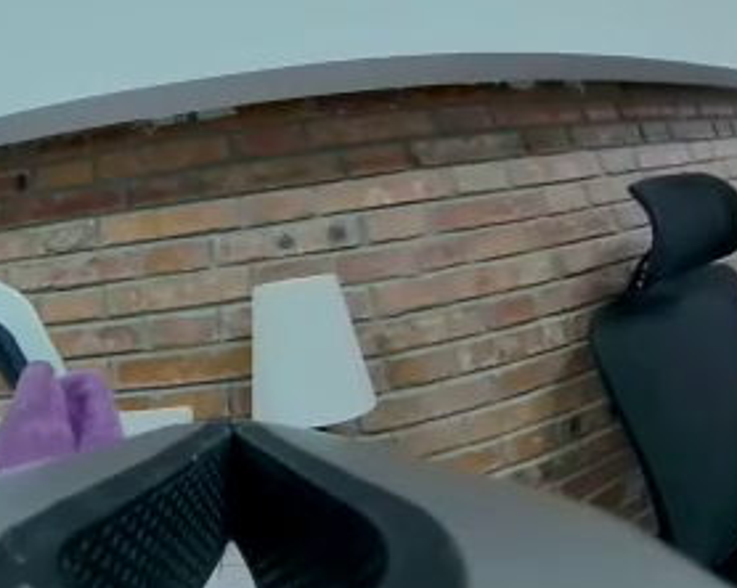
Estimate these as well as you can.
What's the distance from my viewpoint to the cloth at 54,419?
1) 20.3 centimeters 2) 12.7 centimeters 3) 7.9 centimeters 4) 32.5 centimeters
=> 2
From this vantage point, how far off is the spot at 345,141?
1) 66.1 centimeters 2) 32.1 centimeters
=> 1
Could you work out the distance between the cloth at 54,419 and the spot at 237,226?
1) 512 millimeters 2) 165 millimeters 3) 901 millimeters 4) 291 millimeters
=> 1
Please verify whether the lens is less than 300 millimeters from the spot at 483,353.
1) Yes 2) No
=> 2
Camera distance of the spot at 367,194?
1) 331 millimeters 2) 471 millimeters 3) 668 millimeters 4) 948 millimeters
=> 3
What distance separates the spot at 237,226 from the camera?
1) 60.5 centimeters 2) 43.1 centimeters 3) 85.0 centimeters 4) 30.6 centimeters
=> 1
